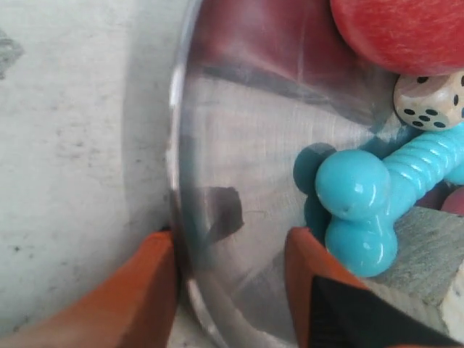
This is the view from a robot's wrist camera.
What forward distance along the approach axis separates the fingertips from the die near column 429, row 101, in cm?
6.6
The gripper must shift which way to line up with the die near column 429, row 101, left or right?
right
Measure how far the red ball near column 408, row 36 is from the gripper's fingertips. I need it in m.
0.096
